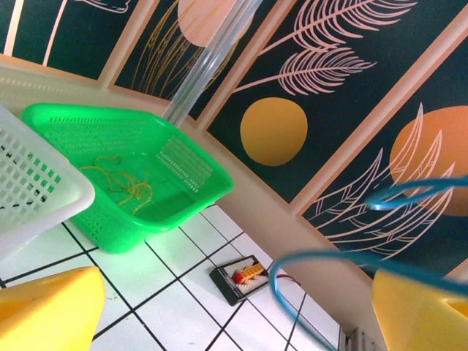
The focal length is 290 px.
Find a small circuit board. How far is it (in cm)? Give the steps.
Location: (241, 277)
Endpoints: (231, 262), (251, 294)
Size in pixels = √((251 - 231)² + (294 - 262)²) = 38 px
True size ≈ 6.8 cm
Distance = focal length × true size / size in pixels = 290 × 6.8 / 38 = 51.9 cm
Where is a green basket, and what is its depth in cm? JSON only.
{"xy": [150, 150], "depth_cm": 69.3}
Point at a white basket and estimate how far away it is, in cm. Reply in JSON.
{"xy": [44, 190], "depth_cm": 32.5}
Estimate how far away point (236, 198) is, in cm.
79.1
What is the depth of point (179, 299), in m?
0.420
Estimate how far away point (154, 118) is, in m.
0.660
